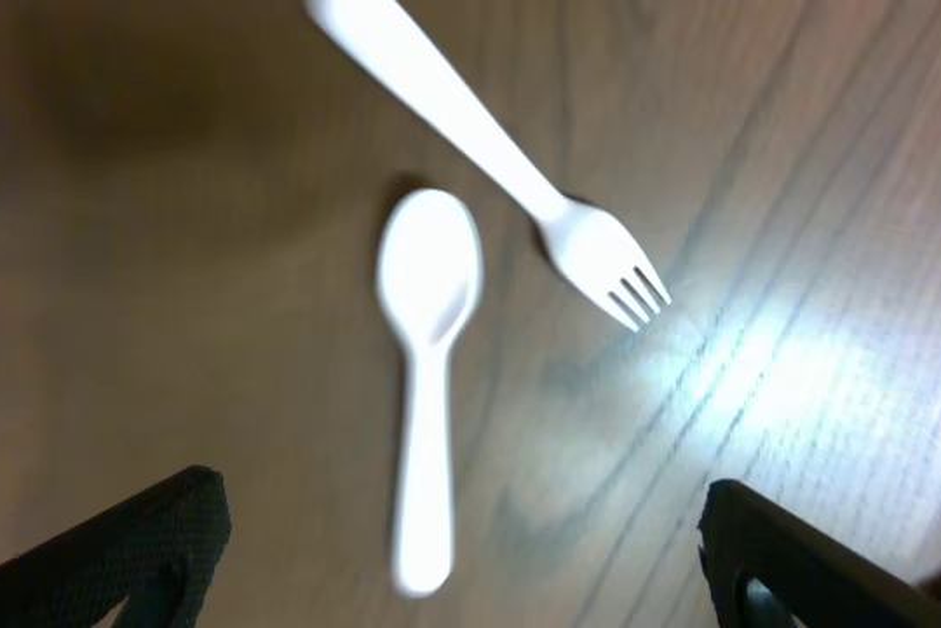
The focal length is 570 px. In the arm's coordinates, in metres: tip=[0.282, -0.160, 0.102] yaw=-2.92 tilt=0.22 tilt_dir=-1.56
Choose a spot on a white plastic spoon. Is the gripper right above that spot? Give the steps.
White plastic spoon: pixel (427, 273)
Spot straight below the gripper: (447, 346)
Error right in the picture ≈ -0.006 m
Error up in the picture ≈ 0.027 m
Picture right, in the arm's axes = (cos(yaw), sin(yaw)) = (cos(-2.92), sin(-2.92)) = (-0.976, -0.220)
Picture up, in the arm's axes = (-sin(yaw), cos(yaw)) = (0.220, -0.976)
Move = error right · picture right + error up · picture up = -0.006 · (-0.976, -0.220) + 0.027 · (0.220, -0.976) = (0.012, -0.025) m
Target = tip + move = (0.282, -0.160) + (0.012, -0.025) = (0.294, -0.185) m
Distance to move = √(0.012² + (-0.025)²) = 0.028 m
Lined up (within 0.02 m)? 0.028 ≥ 0.02, so no
